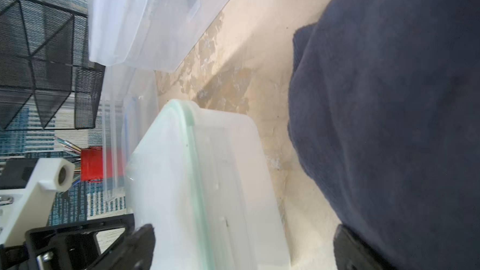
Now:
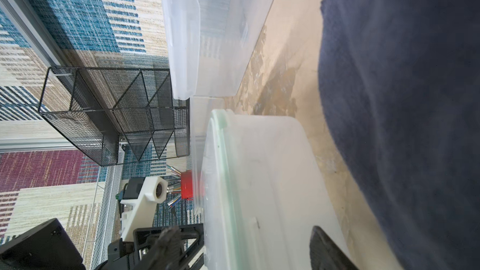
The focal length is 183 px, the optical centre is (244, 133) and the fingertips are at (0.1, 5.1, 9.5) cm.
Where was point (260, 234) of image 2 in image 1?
[228, 231]
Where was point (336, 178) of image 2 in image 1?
[278, 175]
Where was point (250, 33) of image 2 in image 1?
[203, 11]
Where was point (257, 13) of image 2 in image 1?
out of view
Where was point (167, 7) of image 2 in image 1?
out of view
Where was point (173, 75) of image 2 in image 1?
[95, 32]
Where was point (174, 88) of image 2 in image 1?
[93, 48]
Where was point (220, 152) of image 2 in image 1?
[189, 152]
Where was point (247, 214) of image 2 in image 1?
[216, 214]
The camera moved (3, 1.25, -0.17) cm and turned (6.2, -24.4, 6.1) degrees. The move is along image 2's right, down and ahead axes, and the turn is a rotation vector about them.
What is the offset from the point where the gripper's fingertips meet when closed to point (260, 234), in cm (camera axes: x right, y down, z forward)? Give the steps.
Match in image 1: (228, 231)
Lens distortion: small
Without the rotation = (228, 231) rotated by (-6.2, 24.4, -6.1) degrees = (324, 264)
Shift in x = 324 - 260 = 64 px
Pixels from centre = 324 - 244 = 80 px
Depth = (focal length * move right - pixels from centre * move ahead) / shift = (183 * 3 - 80 * (-0.17)) / 64 = (549 - (-13.6)) / 64 = 562.6 / 64 = 8.8 cm
Right of the camera ≈ 0.7 cm
Down from the camera ≈ 4.5 cm
Offset = (right, down, depth) - fingertips = (0.7, 4.5, 8.8) - (0.1, 5.1, 9.5) = (0.6, -0.6, -0.7) cm
Between the fingers? yes
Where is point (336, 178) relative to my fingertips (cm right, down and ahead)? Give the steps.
Match in image 1: (278, 175)
Lens distortion: small
Without the rotation = (278, 175) rotated by (-6.2, 24.4, -6.1) degrees = (382, 198)
Shift in x = 382 - 336 = 46 px
Pixels from centre = 382 - 244 = 138 px
Depth = (focal length * move right - pixels from centre * move ahead) / shift = (183 * 3 - 138 * (-0.17)) / 46 = (549 - (-23.46)) / 46 = 572.46 / 46 = 12.4 cm
Right of the camera ≈ 6.2 cm
Down from the camera ≈ 2.9 cm
Offset = (right, down, depth) - fingertips = (6.2, 2.9, 12.4) - (0.1, 5.1, 9.5) = (6.1, -2.2, 2.9) cm
Between the fingers? no
